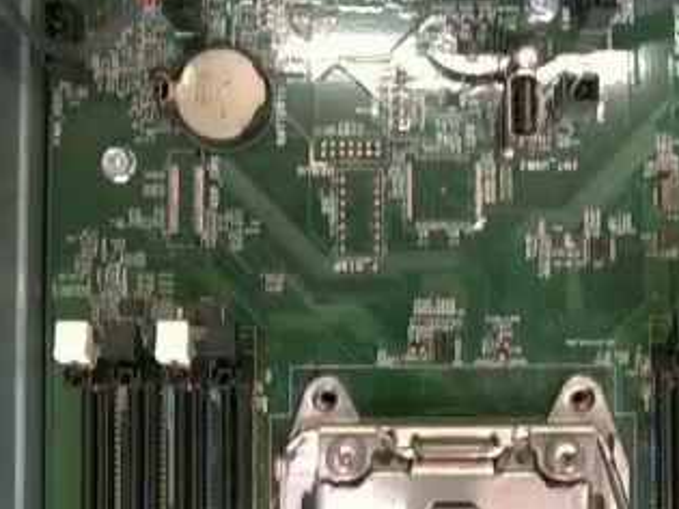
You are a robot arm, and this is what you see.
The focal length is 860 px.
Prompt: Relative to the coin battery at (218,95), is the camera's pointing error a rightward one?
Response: Yes.

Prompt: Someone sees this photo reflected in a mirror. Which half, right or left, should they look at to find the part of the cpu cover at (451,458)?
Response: Left.

